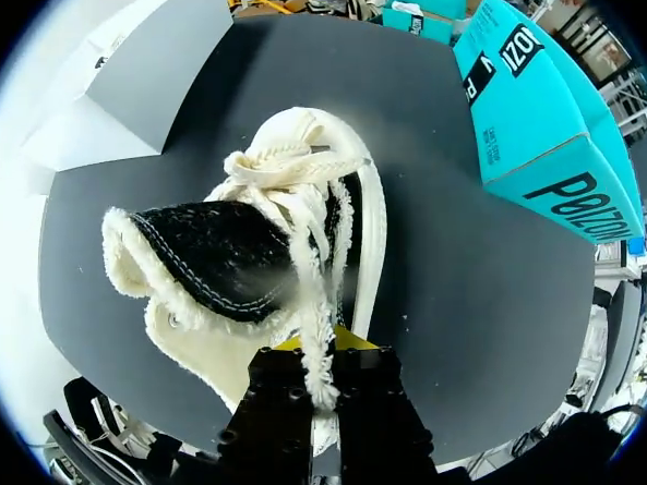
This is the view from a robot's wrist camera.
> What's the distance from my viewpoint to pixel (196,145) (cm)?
Depth: 21.4 cm.
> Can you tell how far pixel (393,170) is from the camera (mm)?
Roughly 215 mm.
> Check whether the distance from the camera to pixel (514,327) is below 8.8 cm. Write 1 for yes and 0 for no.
0
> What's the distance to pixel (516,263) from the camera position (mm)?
Depth: 208 mm.
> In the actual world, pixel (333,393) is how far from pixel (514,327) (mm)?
roughly 277 mm
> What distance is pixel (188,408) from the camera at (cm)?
It's about 18.2 cm away.
